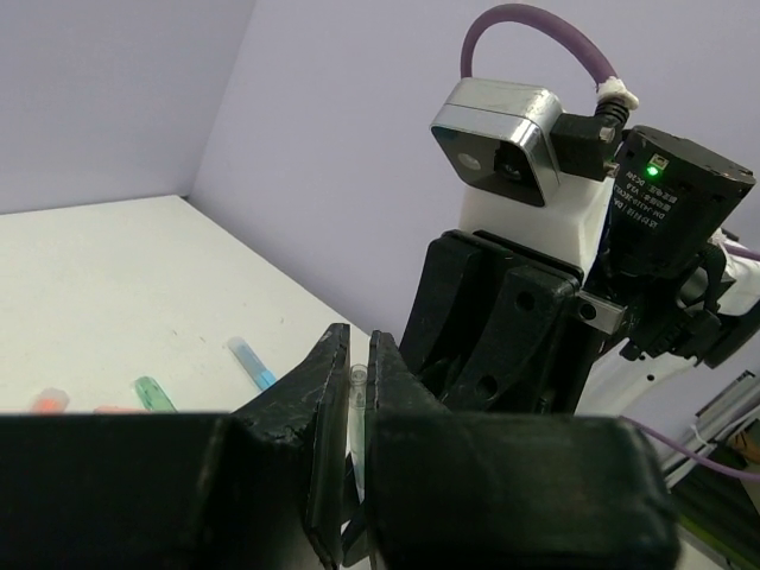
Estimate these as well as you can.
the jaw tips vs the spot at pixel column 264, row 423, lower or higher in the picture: Higher.
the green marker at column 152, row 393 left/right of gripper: Left.
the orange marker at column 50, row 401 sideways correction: Left: 31.4 cm.
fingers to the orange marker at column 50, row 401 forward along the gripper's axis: 11.5 cm.
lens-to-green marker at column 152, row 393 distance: 50.8 cm.
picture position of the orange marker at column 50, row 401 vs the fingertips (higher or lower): Lower.
